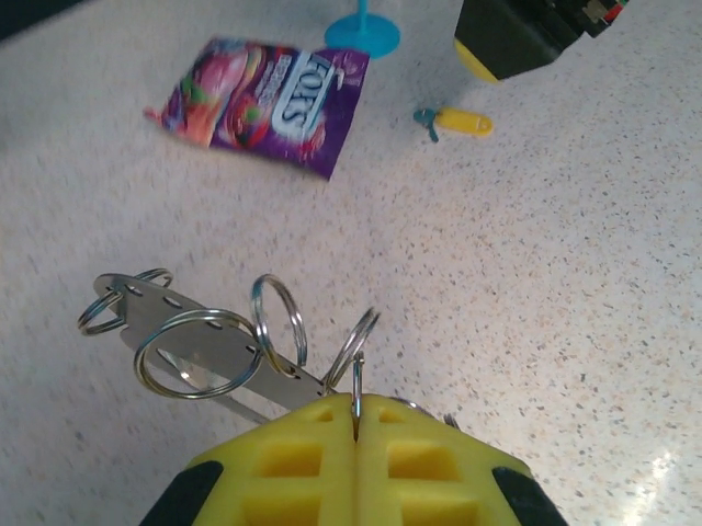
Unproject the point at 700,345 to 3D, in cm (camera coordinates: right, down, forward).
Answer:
(21.7, 5.2, 26.2)

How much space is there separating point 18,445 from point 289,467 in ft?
0.865

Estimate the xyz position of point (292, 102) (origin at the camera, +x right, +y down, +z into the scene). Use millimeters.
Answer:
(-46, -126, 335)

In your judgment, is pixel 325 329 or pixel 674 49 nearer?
pixel 325 329

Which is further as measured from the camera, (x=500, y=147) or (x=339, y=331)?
(x=500, y=147)

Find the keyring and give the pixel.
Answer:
(199, 341)

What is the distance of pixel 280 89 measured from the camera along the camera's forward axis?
0.342 meters

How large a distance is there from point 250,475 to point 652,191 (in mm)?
366

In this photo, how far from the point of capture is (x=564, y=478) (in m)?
0.230

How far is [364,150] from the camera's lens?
35.1cm

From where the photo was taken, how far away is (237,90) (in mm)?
346

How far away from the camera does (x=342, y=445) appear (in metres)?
0.068

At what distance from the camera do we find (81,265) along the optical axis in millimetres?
306

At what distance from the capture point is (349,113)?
36.3 cm

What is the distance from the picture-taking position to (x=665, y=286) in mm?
282

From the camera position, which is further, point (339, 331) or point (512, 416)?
point (339, 331)

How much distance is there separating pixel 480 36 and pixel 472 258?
139mm
